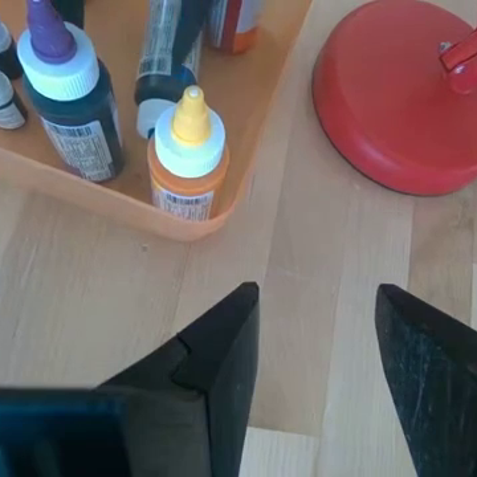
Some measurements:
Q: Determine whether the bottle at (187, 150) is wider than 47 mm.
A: no
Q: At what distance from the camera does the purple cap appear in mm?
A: 155 mm, roughly.
